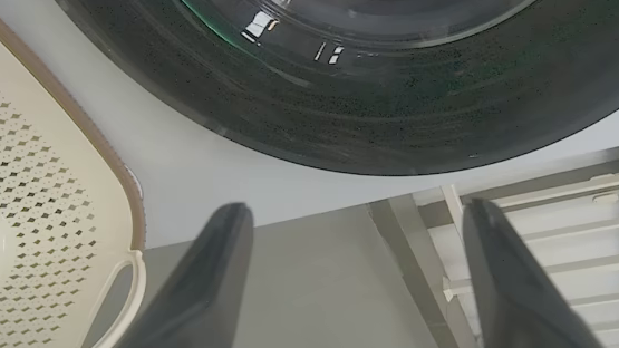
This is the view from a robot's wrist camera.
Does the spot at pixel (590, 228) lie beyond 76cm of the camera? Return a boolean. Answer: true
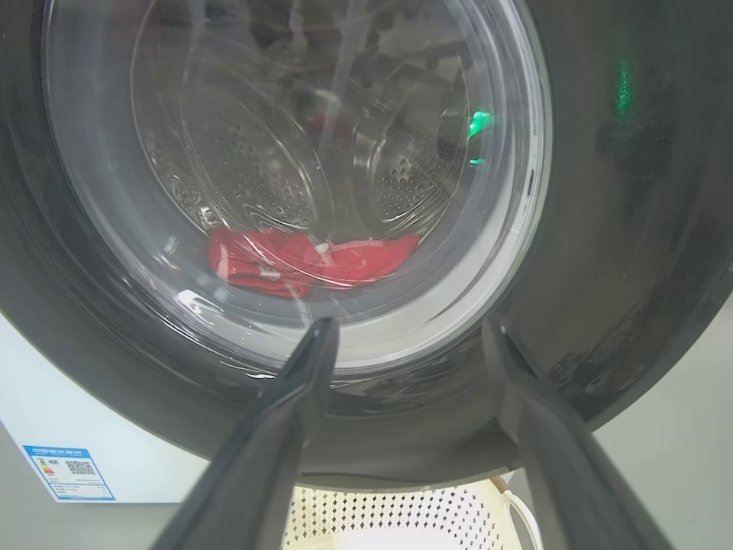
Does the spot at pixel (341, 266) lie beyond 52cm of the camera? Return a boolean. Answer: false
